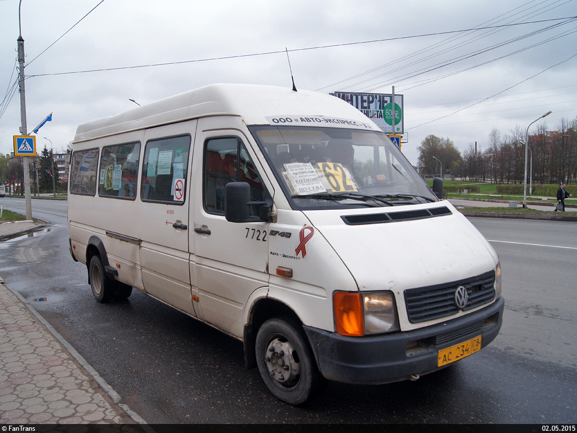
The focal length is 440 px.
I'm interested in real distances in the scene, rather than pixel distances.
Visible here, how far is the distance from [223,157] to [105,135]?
331 centimetres

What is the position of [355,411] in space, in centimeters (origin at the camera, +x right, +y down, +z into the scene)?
(52, 149, 335)

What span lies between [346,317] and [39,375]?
297cm

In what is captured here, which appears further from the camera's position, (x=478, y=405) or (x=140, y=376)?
(x=140, y=376)

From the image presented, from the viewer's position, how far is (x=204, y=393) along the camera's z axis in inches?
145

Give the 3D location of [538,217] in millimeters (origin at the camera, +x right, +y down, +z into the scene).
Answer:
(11396, 64, 19859)

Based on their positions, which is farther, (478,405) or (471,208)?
(471,208)

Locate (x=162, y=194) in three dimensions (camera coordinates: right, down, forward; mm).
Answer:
(-1388, -245, 4812)

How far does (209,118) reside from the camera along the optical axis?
13.6 ft

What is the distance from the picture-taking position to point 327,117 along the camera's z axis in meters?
4.13

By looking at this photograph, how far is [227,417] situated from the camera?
10.8 feet

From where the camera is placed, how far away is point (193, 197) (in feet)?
13.9

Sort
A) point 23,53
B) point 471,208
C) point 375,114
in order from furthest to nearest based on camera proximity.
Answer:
point 375,114 → point 471,208 → point 23,53

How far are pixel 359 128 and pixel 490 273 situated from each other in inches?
71.0

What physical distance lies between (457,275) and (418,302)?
418 millimetres

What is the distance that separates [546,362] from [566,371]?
0.20 metres

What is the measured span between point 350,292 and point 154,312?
4147 millimetres

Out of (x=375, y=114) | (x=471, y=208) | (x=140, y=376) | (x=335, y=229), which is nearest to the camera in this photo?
(x=335, y=229)

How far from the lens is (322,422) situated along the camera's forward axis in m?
3.19

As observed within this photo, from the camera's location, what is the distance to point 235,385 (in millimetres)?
3824

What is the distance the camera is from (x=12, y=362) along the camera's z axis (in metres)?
4.28

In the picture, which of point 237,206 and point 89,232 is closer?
point 237,206

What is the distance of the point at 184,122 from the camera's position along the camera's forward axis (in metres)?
4.51
